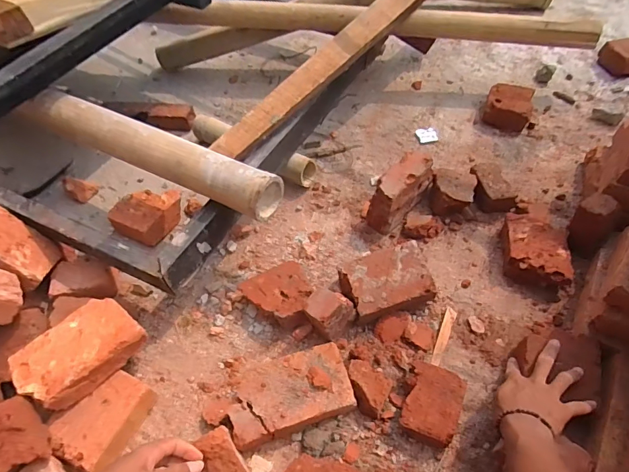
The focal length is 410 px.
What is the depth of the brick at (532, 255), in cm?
75.8
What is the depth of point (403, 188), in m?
0.777
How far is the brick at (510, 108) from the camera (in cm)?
98.4
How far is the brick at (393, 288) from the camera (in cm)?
70.0
